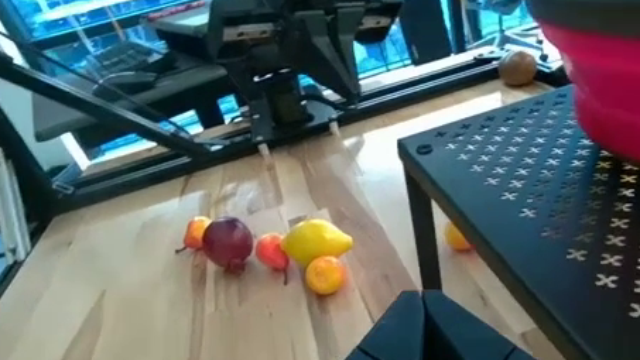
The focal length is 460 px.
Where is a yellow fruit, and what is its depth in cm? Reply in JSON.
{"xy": [312, 240], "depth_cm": 39.7}
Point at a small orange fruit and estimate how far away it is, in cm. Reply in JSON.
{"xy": [325, 271], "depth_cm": 37.6}
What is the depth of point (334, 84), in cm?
40.2
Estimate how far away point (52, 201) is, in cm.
63.8
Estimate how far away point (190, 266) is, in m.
0.463
